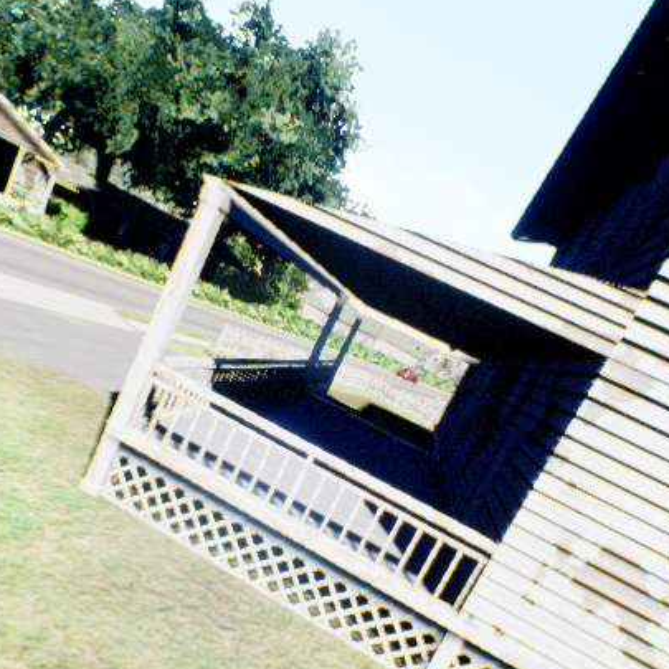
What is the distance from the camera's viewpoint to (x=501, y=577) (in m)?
5.88

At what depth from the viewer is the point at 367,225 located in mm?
6379

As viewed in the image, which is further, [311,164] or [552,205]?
[311,164]

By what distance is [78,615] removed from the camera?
4573 mm

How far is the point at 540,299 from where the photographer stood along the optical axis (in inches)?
236

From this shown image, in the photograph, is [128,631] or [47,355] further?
[47,355]

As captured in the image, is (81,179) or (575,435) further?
(81,179)

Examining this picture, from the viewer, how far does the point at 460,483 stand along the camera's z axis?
1050 cm

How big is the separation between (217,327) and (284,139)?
60.0 ft

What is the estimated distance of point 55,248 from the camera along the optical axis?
3035cm

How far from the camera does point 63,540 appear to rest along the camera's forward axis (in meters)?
5.54

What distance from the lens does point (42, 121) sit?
61376mm

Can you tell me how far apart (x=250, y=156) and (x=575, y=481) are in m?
38.5

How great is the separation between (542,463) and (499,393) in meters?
5.78

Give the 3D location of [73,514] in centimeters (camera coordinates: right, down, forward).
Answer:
(-322, 222, 612)

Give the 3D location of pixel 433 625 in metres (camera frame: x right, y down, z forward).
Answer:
(1.20, 3.53, 6.06)

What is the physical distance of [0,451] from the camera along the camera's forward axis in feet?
22.1

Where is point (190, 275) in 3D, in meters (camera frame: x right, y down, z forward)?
(-1.82, -0.72, 6.74)

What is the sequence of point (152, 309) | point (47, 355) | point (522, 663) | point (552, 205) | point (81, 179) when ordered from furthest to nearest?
point (81, 179), point (152, 309), point (552, 205), point (47, 355), point (522, 663)

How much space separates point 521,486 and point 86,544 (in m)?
5.17

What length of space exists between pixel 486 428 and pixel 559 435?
503 centimetres

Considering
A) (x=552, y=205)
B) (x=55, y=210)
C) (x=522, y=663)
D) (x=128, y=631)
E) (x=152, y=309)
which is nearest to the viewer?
(x=128, y=631)

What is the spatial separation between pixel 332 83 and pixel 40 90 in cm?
3263
